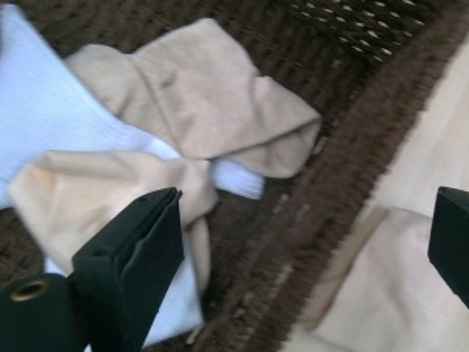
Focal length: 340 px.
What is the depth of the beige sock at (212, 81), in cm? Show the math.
Physical span ≈ 7.3 cm
Edges: (162, 138), (242, 48)
Apparent span = √((242 - 162)² + (138 - 48)²) = 120 px
Distance = focal length · physical span / apparent span = 340 · 7.3 / 120 = 20.7 cm
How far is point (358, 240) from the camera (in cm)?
23.8
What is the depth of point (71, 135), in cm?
18.3
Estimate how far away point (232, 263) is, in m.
0.215
